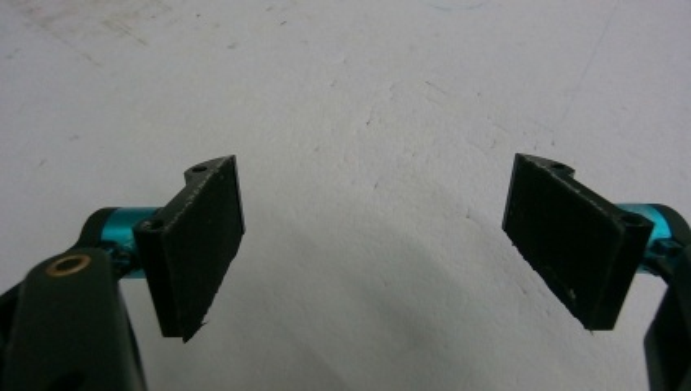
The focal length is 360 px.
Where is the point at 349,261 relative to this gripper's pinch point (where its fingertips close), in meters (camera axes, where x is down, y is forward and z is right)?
(0.016, 0.008, -0.007)

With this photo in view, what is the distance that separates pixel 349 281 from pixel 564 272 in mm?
62

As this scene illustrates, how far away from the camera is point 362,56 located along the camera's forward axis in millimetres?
181

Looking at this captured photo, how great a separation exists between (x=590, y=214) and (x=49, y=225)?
0.507 ft

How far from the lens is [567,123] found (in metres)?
0.172

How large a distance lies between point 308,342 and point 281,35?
0.150 meters

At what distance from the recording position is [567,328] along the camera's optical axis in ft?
0.382

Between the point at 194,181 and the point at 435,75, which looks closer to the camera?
the point at 194,181

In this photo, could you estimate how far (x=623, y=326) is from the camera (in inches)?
4.68

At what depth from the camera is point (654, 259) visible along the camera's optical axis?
0.072m

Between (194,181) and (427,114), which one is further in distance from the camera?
(427,114)

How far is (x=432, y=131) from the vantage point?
0.158 metres

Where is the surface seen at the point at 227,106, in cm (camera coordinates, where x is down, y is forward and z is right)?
(-3.8, 15.2, -5.1)

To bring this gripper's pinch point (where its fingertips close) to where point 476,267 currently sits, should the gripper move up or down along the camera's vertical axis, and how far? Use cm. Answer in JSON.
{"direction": "down", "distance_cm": 1.9}

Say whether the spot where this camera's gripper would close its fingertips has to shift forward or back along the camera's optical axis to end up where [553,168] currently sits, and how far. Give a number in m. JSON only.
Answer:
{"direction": "back", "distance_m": 0.024}

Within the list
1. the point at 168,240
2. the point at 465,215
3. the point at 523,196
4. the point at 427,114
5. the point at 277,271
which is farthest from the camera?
the point at 427,114

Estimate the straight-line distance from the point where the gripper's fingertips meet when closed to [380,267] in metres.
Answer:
0.020

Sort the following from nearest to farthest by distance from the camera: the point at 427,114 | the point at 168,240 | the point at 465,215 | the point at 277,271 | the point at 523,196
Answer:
the point at 168,240, the point at 523,196, the point at 277,271, the point at 465,215, the point at 427,114

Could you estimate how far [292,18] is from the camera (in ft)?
0.626

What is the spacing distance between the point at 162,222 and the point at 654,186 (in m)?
0.193

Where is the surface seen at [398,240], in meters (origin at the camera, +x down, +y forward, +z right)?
(0.016, 0.127, 0.019)

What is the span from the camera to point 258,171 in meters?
0.136

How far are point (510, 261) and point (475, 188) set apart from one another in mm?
32

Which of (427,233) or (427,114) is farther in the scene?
(427,114)

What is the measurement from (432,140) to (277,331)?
10.0cm

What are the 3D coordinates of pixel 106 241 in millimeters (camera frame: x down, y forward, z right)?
(10, 76, -52)

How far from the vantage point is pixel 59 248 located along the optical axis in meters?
0.112
